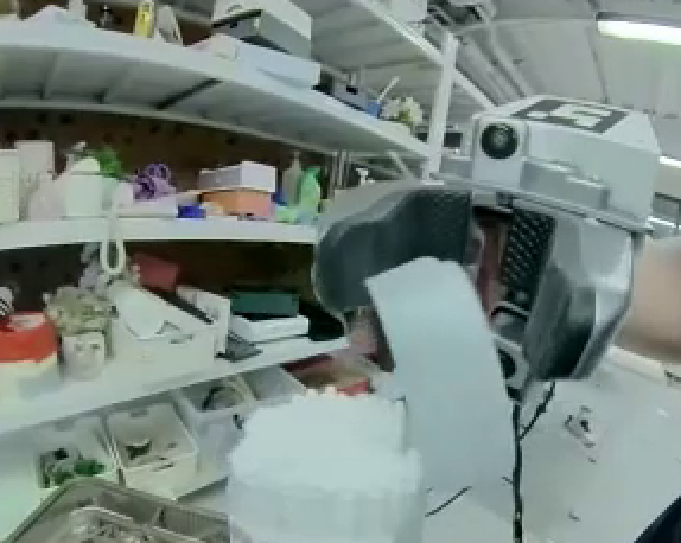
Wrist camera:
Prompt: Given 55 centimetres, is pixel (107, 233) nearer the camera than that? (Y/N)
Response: N.

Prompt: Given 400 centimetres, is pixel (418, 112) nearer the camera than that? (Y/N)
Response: Y.

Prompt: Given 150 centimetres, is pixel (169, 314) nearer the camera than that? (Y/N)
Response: Y.

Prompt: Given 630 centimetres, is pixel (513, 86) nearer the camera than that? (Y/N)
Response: Y.

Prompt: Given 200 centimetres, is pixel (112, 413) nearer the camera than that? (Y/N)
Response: Y.

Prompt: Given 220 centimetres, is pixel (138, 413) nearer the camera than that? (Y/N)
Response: Y.

